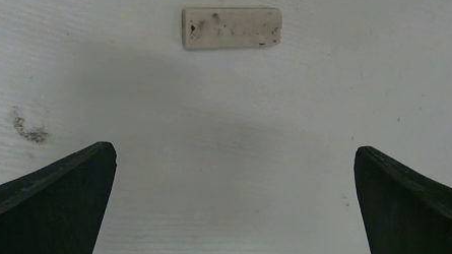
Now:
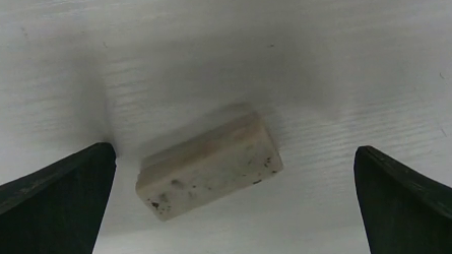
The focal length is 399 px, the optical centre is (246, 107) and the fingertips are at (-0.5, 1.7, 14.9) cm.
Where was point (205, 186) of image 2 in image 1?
[231, 29]
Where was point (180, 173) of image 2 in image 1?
[221, 10]
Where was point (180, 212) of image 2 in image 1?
[203, 46]
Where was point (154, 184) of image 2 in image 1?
[201, 10]
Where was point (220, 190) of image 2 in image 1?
[238, 39]
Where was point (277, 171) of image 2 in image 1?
[276, 42]
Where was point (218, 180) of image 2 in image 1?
[241, 29]
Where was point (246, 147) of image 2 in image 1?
[268, 12]
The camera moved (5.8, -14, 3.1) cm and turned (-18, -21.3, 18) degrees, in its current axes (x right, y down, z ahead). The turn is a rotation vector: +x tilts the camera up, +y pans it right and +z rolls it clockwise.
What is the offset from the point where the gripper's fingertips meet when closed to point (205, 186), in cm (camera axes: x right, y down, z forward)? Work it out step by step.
Same point in image 1: (231, 29)
Lens distortion: small
Without the rotation = (231, 29) rotated by (18, 21.3, -18) degrees = (340, -137)
Disparity in y = -137 - 186 = -323 px
Pixels from centre = -137 - 107 = -244 px
Depth = (focal length × move down - pixels from centre × move ahead) / disparity = (399 × (-14) - (-244) × 3.1) / (-323) = (-5586 - (-756.4)) / (-323) = -4829.6 / (-323) = 15.0 cm
Right of the camera = (x - centre x) × depth / focal length = (205 - 246) × 15.0 / 399 = -1.5 cm
Down from the camera = (y - centre y) × depth / focal length = (186 - 107) × 15.0 / 399 = 3.0 cm
From the fingertips = (right, down, depth) - fingertips = (-1.5, 3.0, 15.0) - (-0.5, 1.7, 14.9) = (-1.0, 1.3, 0.1) cm
Between the fingers? yes
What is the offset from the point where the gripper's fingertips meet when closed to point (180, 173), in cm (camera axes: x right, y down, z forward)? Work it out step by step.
Same point in image 1: (221, 10)
Lens distortion: small
Without the rotation = (221, 10) rotated by (18, 21.3, -18) degrees = (322, -155)
Disparity in y = -155 - 173 = -328 px
Pixels from centre = -155 - 107 = -262 px
Depth = (focal length × move down - pixels from centre × move ahead) / disparity = (399 × (-14) - (-262) × 3.1) / (-328) = (-5586 - (-812.2)) / (-328) = -4773.8 / (-328) = 14.6 cm
Right of the camera = (x - centre x) × depth / focal length = (180 - 246) × 14.6 / 399 = -2.4 cm
Down from the camera = (y - centre y) × depth / focal length = (173 - 107) × 14.6 / 399 = 2.4 cm
From the fingertips = (right, down, depth) - fingertips = (-2.4, 2.4, 14.6) - (-0.5, 1.7, 14.9) = (-1.9, 0.7, -0.3) cm
Between the fingers? yes
